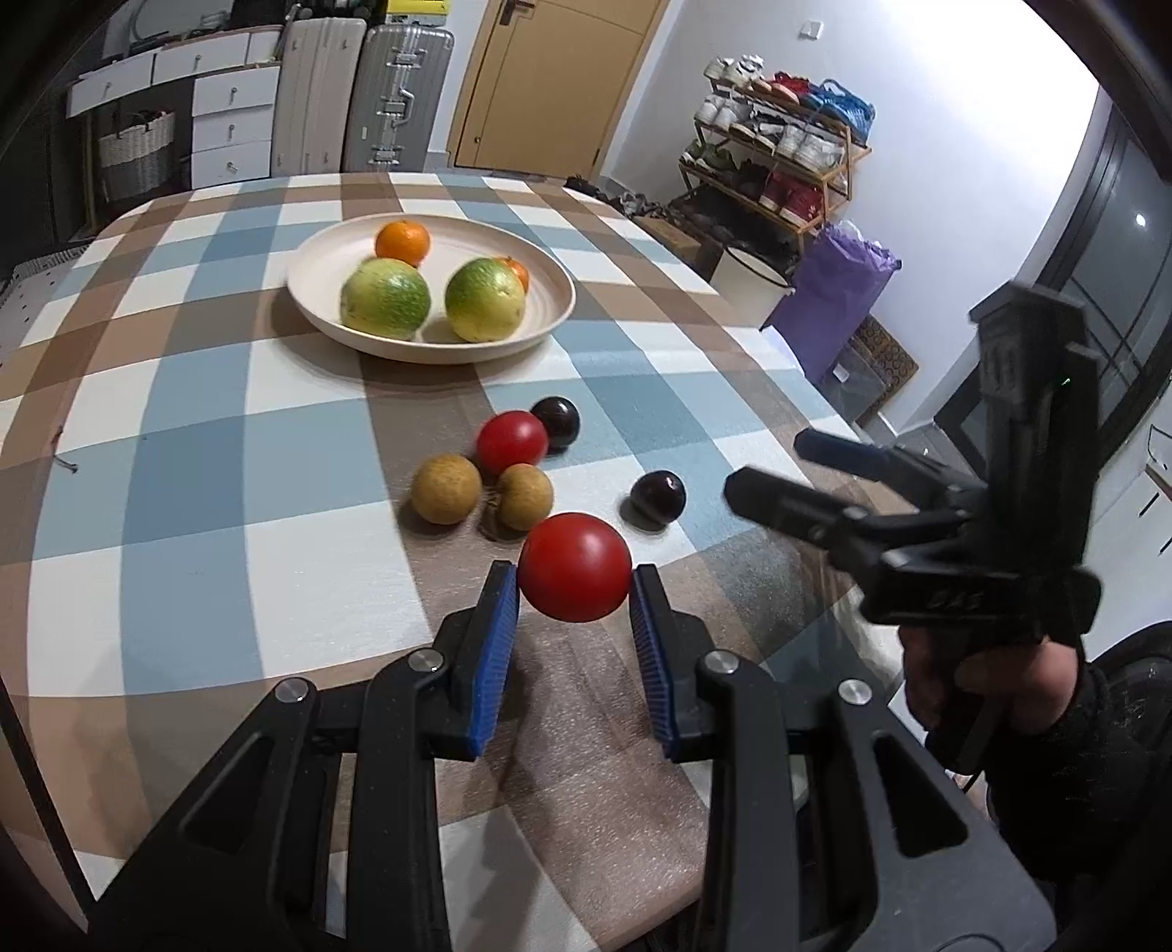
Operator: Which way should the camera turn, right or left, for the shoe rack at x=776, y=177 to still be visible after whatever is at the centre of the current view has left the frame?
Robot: right
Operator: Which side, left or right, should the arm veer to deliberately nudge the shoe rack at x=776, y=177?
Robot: right
